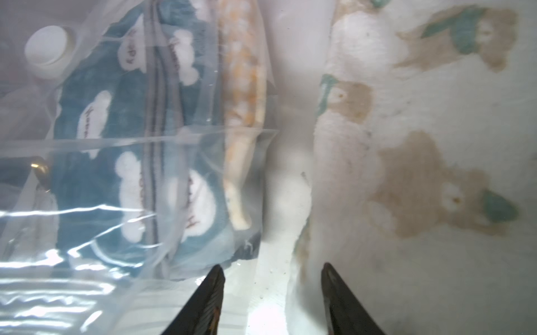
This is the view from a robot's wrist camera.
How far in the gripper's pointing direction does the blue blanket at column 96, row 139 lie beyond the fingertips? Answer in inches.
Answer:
around 4.9 inches
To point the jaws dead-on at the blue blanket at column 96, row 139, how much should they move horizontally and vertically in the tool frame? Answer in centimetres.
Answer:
left 18.3 centimetres, then up 2.3 centimetres
